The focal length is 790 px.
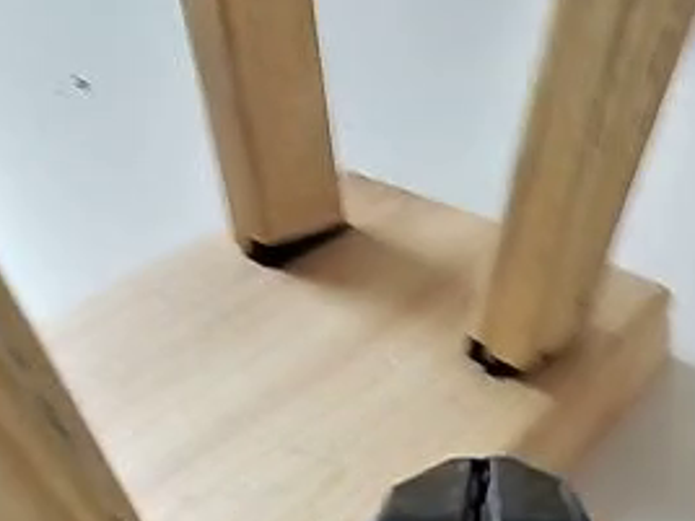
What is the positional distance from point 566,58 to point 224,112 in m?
0.12

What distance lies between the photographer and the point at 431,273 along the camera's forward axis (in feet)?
0.81

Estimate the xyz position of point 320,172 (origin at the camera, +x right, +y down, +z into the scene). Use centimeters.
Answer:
(-0.7, -2.6, 26.6)

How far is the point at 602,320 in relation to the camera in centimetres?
21.3

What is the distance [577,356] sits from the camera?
20.3cm

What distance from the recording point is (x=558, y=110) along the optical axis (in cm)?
17.0

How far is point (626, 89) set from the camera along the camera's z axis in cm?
16.2

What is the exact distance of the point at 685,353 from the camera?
0.784ft

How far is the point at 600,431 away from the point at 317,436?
7.9cm

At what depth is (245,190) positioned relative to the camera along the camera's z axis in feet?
0.85

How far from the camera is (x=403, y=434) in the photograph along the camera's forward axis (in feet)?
0.62

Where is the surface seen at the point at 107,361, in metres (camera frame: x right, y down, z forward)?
(-0.064, 0.029, 0.232)

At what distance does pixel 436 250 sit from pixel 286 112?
0.192 feet

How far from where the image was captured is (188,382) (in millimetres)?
217

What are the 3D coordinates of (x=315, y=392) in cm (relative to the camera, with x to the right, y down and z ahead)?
(-0.9, 3.4, 20.6)
